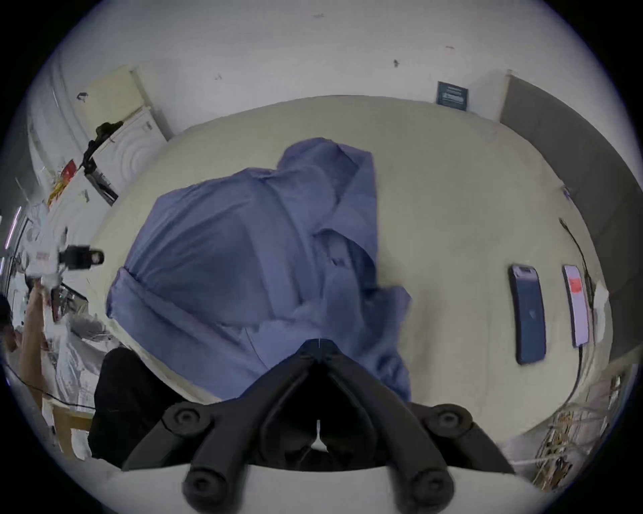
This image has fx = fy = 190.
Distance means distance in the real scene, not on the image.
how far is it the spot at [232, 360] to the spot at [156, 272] The distance is about 0.240 m.
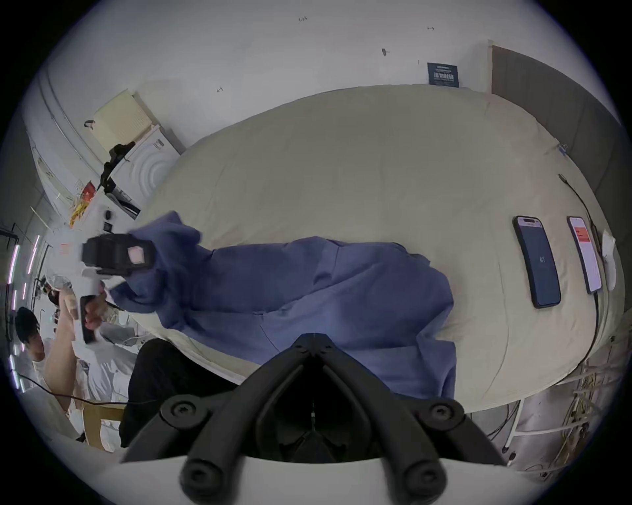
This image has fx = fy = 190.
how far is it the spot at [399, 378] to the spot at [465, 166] The distance is about 0.367 m.
